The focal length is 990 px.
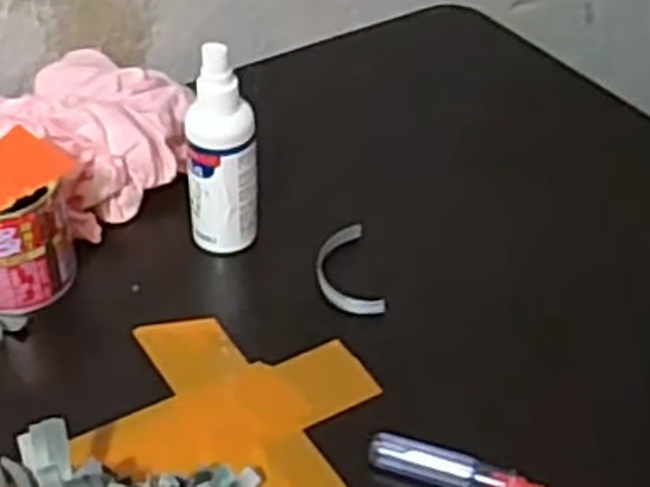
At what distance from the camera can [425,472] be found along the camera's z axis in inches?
18.71

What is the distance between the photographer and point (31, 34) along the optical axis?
639 mm

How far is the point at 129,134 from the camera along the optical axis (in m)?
0.60

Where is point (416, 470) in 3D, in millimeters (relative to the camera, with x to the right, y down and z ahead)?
(42, 106, 476)

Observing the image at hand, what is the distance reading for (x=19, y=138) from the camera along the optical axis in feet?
1.80

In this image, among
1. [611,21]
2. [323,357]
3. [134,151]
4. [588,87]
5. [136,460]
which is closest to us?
[136,460]

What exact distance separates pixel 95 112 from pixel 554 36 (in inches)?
19.67

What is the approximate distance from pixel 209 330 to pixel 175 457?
0.08m

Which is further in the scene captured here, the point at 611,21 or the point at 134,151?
the point at 611,21

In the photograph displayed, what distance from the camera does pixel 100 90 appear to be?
618mm

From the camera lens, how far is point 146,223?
0.63m

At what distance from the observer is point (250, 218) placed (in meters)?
0.58

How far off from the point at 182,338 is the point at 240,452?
0.250 feet

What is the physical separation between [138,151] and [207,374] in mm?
160

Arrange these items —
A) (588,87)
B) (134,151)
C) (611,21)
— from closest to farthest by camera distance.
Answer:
(134,151), (588,87), (611,21)

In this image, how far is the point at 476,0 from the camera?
0.86 meters

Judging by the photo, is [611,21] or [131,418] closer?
[131,418]

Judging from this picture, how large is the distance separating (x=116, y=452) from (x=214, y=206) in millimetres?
151

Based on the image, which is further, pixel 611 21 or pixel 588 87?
pixel 611 21

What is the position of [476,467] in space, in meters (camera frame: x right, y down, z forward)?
(0.069, 0.102, 0.466)

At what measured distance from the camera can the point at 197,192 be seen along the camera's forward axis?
1.855 feet

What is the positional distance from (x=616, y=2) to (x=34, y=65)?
576 millimetres

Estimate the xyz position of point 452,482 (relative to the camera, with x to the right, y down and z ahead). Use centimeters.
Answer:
(5.8, 11.0, 47.0)
